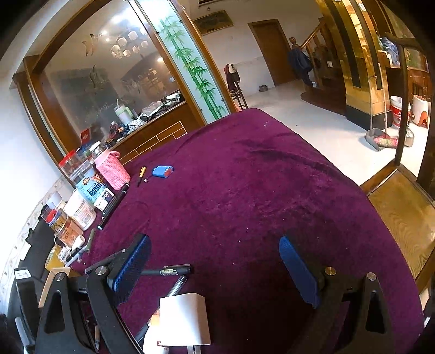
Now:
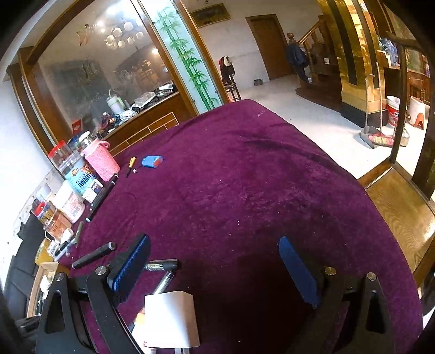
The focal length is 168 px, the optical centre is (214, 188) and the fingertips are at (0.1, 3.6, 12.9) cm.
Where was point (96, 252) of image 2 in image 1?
[109, 259]
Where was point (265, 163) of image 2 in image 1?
[272, 173]
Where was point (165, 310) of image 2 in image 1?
[178, 311]
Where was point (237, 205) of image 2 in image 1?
[245, 214]
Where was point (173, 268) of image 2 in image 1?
[186, 273]
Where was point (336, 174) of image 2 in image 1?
[339, 182]
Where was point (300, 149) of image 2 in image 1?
[305, 159]
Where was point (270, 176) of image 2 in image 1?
[276, 185]
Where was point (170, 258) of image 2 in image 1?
[183, 264]
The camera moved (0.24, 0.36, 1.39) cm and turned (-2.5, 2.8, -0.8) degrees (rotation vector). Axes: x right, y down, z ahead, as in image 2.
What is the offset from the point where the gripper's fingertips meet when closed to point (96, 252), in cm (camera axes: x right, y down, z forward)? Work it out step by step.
Same point in image 1: (109, 259)
Lens distortion: too large to triangulate
Depth by eye ≈ 23.2 cm
Right of the camera ≈ -21.4 cm
Down from the camera ≈ 11.7 cm
From the fingertips = (right, down, depth) - fingertips = (-21.4, 11.7, 23.2) - (0.1, 3.6, 12.9) = (-21.5, 8.1, 10.3) cm
Between the fingers? no
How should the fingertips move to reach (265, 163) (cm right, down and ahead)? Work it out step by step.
Same point in image 1: (272, 173)
Lens distortion: small
Without the rotation = (272, 173) rotated by (2.5, -2.8, 0.8) degrees = (263, 167)
Parallax in y = 167 - 163 = 4 px, too small to triangulate
Depth by eye ≈ 24.8 cm
Right of the camera ≈ 7.9 cm
Down from the camera ≈ -3.8 cm
From the fingertips = (right, down, depth) - fingertips = (7.9, -3.8, 24.8) - (0.1, 3.6, 12.9) = (7.8, -7.4, 11.9) cm
Between the fingers? no
